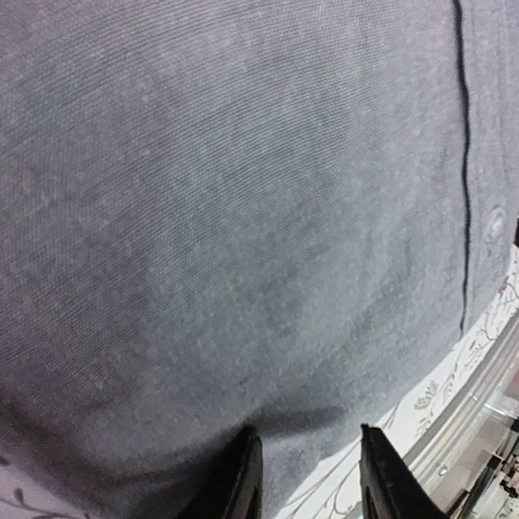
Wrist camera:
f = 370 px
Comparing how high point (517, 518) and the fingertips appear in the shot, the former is lower.
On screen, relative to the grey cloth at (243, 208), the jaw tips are lower.
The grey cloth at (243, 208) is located 68 millimeters from the end effector's fingertips.
